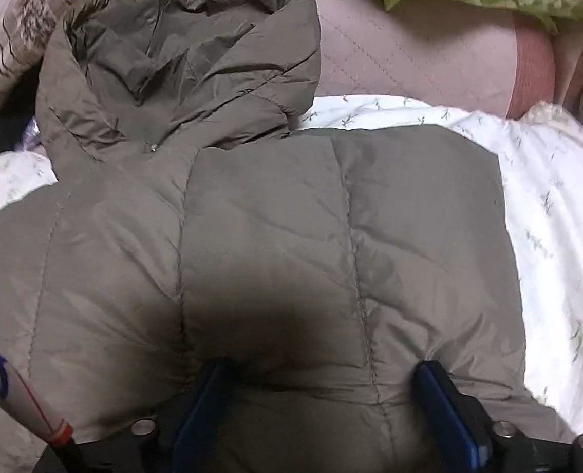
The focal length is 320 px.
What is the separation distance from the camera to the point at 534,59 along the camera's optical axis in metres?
0.286

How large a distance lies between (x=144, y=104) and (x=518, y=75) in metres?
0.448

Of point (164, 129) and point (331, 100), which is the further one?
point (331, 100)

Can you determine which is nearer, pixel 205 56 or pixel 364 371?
pixel 364 371

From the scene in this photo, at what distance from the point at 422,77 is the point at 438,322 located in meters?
0.329

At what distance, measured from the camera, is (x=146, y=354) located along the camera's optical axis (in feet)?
0.348

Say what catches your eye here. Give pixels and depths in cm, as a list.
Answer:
- pink bolster (421,54): 30.5 cm
- hood (179,60): 27.4 cm
- jacket (303,260): 11.8 cm

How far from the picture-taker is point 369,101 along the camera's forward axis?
1.064 ft

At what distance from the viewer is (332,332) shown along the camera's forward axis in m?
0.106

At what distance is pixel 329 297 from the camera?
0.111m

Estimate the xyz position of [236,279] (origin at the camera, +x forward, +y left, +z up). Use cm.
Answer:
(11.8, 2.1, -1.6)

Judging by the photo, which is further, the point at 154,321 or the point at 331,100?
the point at 331,100

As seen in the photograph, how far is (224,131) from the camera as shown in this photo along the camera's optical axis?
0.726ft

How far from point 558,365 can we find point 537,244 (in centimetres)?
8.9

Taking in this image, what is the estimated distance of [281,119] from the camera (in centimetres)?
24.3

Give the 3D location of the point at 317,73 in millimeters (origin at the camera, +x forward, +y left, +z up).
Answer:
(250, -19, 144)

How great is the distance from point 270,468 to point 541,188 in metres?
0.286

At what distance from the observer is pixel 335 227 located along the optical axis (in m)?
0.125
